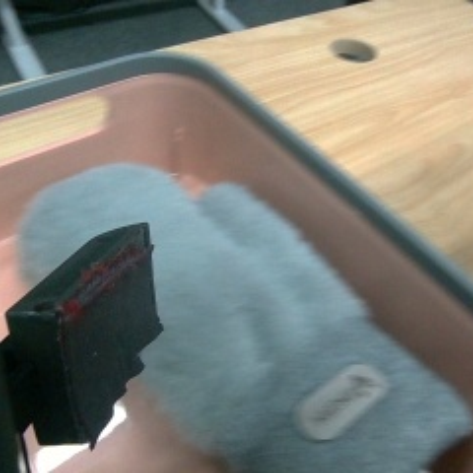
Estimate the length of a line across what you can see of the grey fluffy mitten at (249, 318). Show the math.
Physical size ≈ 9.6 cm
Opposite edges: (159, 408), (316, 252)
Apparent size = sqrt((316 - 159)^2 + (408 - 252)^2) = 221 px
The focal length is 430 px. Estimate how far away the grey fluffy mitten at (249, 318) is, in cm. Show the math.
Depth = focal length * physical size / apparent size = 430 * 9.6 / 221 = 18.7 cm
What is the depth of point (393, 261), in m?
0.188
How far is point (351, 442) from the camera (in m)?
0.137
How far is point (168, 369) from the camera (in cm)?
17.2
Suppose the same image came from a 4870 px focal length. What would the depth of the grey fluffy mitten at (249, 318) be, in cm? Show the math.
Depth = focal length * physical size / apparent size = 4870 * 9.6 / 221 = 211.5 cm
